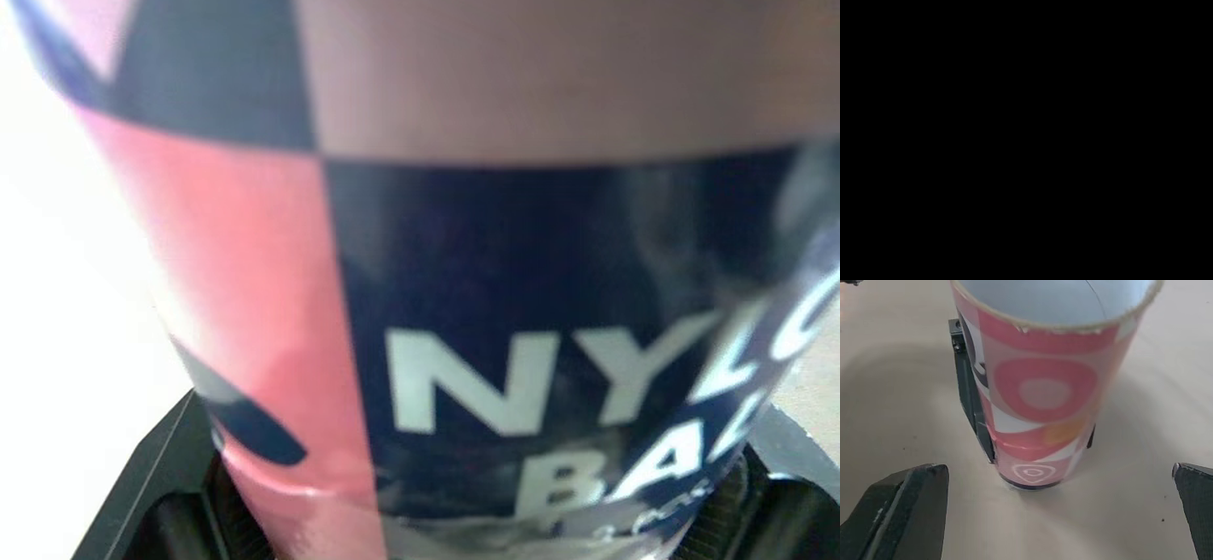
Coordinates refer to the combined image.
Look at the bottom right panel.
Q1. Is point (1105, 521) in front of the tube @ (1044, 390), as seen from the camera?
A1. no

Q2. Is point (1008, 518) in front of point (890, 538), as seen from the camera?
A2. no

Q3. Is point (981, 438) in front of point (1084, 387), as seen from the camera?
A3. no

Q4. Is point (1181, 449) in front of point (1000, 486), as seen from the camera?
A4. no

